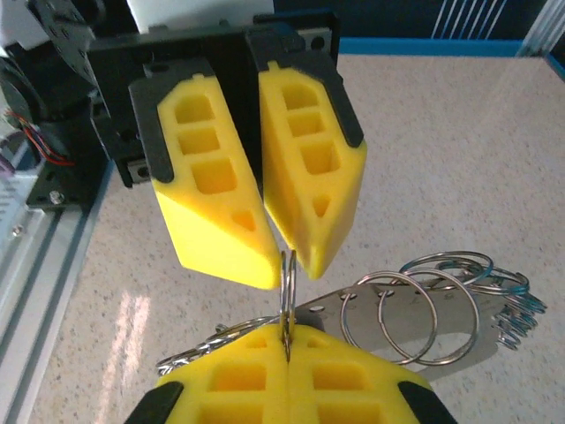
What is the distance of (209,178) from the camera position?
0.094 m

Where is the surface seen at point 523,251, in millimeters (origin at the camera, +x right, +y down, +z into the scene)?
(266, 40, 379)

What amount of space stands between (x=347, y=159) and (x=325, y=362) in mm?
54

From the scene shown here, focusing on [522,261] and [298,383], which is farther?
[522,261]

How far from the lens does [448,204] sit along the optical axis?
1.361ft

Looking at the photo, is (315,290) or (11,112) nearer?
(315,290)

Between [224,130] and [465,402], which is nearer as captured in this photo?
[224,130]

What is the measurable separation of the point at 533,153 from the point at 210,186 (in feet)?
1.755

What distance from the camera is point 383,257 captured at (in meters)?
0.368

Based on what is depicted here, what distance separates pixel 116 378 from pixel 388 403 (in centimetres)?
30.0

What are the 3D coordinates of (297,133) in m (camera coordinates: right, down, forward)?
(0.004, -0.025, 0.105)

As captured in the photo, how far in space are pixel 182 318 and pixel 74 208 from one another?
0.186 m

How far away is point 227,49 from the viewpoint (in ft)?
0.391

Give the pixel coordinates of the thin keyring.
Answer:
(288,297)

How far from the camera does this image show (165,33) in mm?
117

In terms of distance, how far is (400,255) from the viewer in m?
0.370

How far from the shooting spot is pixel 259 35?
11.8cm

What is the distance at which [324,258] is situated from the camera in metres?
0.090
